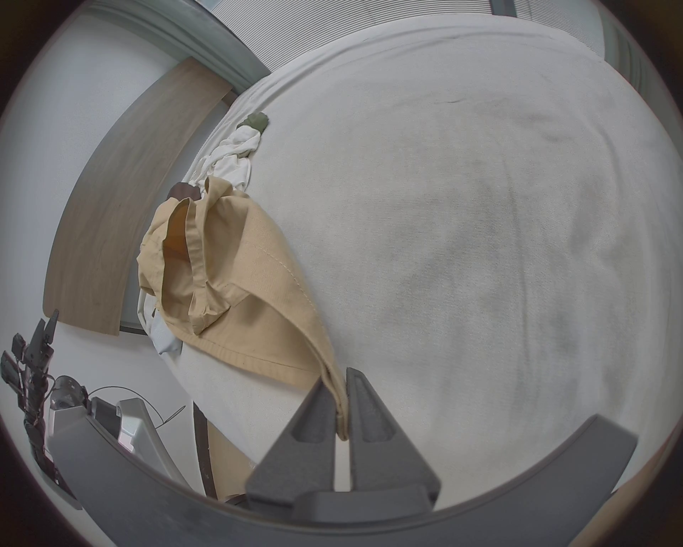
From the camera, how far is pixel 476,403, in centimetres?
I'd say 8.0 centimetres.

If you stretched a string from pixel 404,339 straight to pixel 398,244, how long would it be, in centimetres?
Straight line: 7.0 centimetres.

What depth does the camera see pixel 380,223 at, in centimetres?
Maybe 14.9 centimetres.

